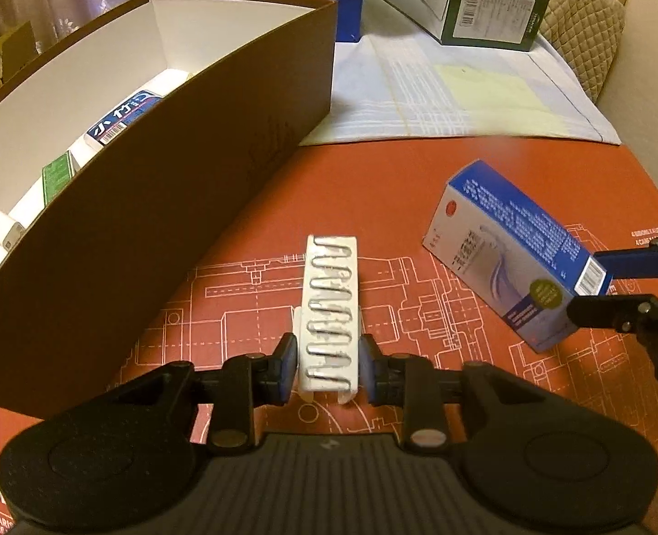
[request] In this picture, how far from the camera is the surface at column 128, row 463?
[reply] 1.9 inches.
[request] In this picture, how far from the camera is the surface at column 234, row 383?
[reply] 3.4 inches.
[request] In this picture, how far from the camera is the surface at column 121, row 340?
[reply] 6.9 inches.
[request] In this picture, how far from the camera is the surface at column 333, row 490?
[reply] 1.9 inches.
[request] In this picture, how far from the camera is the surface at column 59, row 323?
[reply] 4.8 inches.
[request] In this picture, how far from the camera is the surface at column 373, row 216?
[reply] 9.8 inches.
